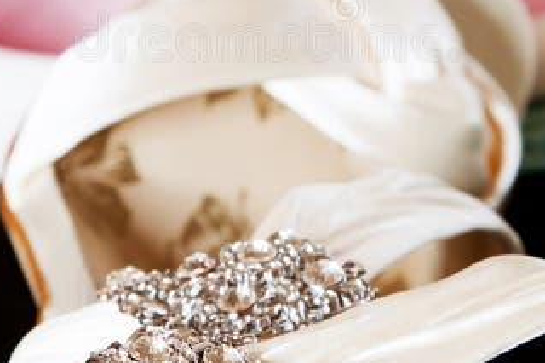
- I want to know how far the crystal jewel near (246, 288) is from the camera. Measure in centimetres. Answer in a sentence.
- In this image, the depth of the crystal jewel near (246, 288) is roughly 31 centimetres.
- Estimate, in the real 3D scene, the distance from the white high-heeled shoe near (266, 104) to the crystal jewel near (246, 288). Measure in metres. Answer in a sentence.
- In the real scene, the white high-heeled shoe near (266, 104) and the crystal jewel near (246, 288) are separated by 0.05 metres, point to point.
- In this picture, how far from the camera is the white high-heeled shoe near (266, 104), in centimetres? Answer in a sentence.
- Looking through the camera, the white high-heeled shoe near (266, 104) is about 35 centimetres away.
